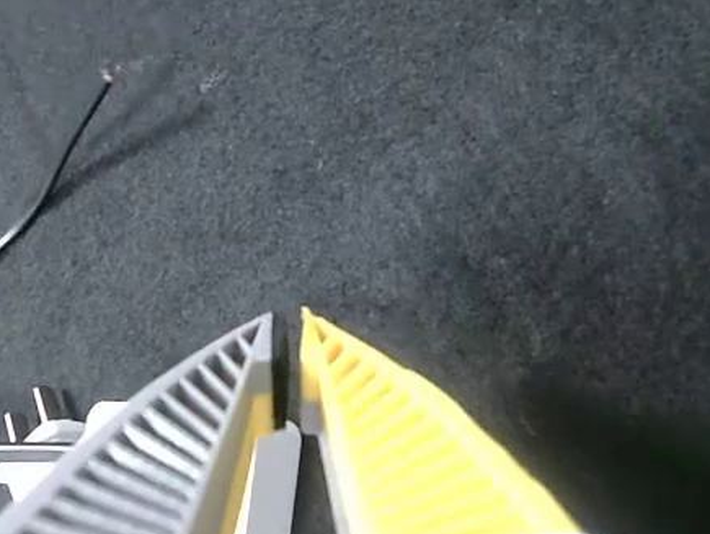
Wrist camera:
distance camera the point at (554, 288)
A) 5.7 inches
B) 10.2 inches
A
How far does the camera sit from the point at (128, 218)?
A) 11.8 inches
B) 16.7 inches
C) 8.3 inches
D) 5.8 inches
C
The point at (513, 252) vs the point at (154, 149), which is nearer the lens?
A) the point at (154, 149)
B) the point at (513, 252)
B
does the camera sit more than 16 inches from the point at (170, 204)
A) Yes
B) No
B
